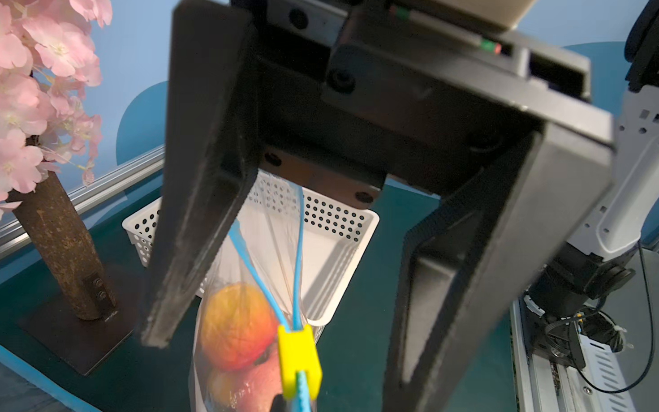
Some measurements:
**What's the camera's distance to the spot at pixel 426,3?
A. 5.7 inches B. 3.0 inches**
B. 3.0 inches

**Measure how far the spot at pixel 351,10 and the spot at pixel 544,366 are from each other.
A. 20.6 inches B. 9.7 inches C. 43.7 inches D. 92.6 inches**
A. 20.6 inches

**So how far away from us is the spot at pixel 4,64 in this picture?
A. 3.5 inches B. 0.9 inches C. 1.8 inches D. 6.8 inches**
D. 6.8 inches

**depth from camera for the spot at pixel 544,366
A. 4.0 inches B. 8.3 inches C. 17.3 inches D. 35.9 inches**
C. 17.3 inches

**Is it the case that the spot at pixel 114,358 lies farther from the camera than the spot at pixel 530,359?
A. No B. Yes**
A. No

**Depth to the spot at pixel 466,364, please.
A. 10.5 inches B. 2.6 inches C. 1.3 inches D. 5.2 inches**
B. 2.6 inches

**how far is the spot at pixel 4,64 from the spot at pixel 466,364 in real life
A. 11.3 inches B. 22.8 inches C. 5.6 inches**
A. 11.3 inches

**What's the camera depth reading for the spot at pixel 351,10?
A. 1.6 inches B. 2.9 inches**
B. 2.9 inches

